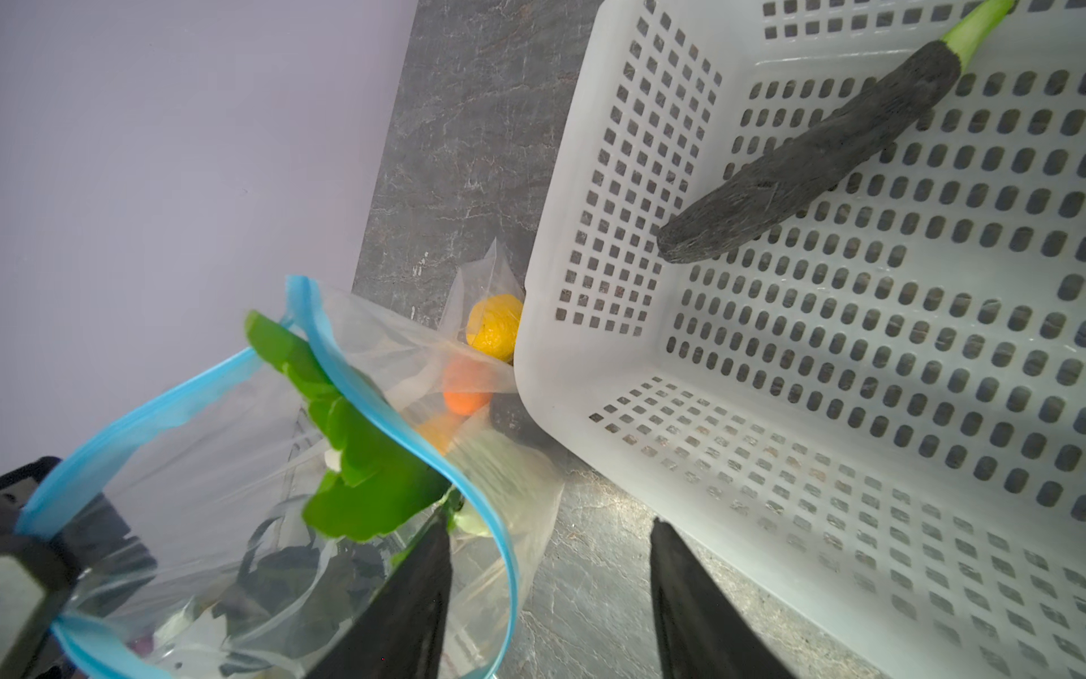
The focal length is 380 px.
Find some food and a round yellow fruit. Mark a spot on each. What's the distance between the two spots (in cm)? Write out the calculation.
Food: at (775, 187), depth: about 20.1 cm
Round yellow fruit: at (495, 314), depth: about 35.6 cm
Difference across the image: about 17.9 cm
Depth difference = 35.6 - 20.1 = 15.5 cm
Straight-line distance = sqrt(difference across the image^2 + depth difference^2) = sqrt(17.9^2 + 15.5^2) = 23.7 cm
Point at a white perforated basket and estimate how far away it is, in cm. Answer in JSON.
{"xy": [827, 390], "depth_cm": 21.2}
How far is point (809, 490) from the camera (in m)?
0.174
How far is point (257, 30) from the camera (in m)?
0.449
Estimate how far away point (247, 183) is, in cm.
49.0
